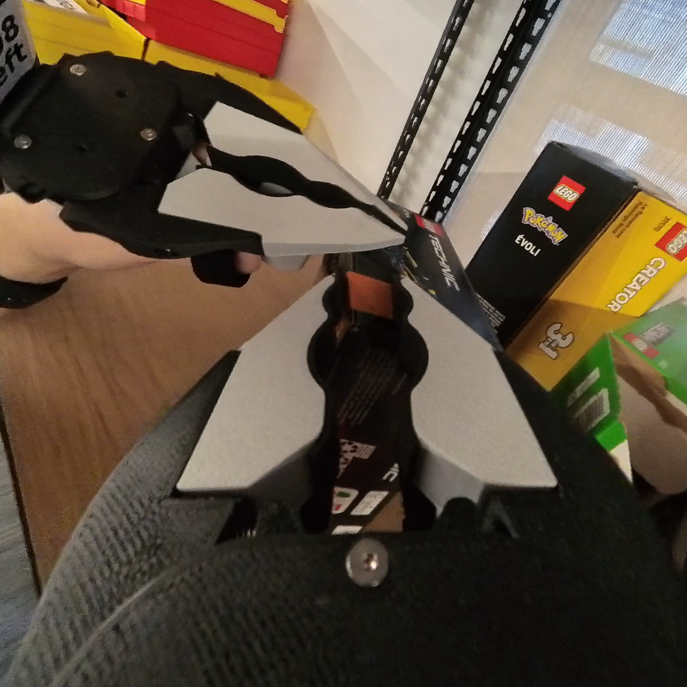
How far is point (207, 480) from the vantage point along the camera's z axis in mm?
70

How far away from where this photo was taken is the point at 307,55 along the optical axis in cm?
79.1

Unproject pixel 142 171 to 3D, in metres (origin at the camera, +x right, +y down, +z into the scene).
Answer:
(-0.079, -0.070, 0.145)

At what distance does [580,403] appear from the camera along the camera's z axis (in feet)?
0.640

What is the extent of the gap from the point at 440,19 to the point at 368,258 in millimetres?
660

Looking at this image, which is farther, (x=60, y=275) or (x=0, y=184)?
(x=0, y=184)

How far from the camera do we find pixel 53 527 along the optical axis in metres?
0.223

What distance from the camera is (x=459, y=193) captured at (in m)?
0.603

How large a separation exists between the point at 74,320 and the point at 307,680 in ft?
1.163

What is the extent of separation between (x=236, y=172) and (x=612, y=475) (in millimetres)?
171

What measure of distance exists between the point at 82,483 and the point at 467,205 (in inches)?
24.24

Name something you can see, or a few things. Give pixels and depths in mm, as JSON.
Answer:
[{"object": "thin dark box", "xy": [363, 384], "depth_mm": 142}, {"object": "yellow box", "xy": [632, 268], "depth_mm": 251}, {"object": "black box", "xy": [544, 235], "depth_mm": 277}]

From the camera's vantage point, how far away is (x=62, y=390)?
27.6cm

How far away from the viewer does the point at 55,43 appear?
0.653 metres

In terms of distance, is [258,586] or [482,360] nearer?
[258,586]

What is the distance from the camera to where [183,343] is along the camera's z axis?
1.114ft

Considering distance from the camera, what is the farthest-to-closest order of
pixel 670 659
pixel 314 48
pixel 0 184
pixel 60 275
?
pixel 314 48, pixel 0 184, pixel 60 275, pixel 670 659

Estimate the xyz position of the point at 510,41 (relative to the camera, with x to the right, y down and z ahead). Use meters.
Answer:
(0.243, -0.441, 0.461)
